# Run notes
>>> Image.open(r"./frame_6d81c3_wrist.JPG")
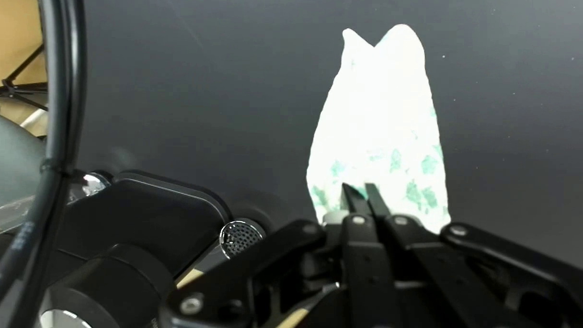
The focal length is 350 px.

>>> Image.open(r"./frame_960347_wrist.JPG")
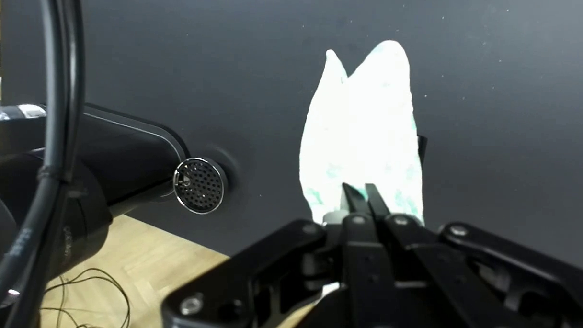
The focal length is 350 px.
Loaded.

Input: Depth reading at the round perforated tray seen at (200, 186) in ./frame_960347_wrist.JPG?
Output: Somewhere near 55.4 cm.
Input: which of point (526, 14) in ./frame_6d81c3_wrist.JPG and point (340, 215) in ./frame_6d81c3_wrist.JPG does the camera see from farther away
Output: Farther: point (526, 14) in ./frame_6d81c3_wrist.JPG
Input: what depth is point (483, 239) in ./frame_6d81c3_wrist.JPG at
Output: Point (483, 239) in ./frame_6d81c3_wrist.JPG sits about 11.5 cm away.
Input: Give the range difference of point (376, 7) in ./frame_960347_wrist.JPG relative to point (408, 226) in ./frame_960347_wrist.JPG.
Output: The gap is 32.5 cm.
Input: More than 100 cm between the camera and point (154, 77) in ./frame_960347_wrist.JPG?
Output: No
